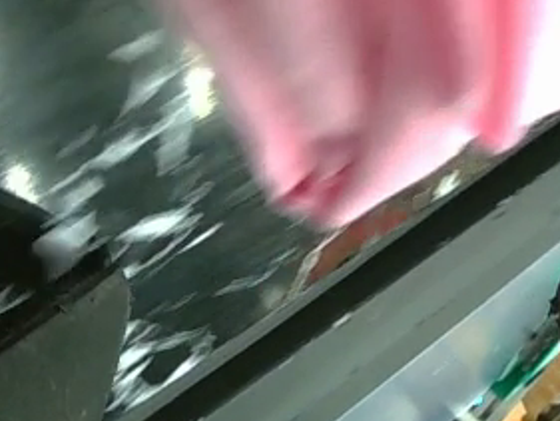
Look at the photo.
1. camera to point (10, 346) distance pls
10.5 centimetres, roughly.
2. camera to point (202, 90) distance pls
13.2 centimetres, roughly.
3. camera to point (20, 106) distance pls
10.9 centimetres, roughly.
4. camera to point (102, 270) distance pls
14.3 centimetres, roughly.
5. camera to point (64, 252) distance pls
14.1 centimetres, roughly.
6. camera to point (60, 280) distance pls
13.6 centimetres, roughly.
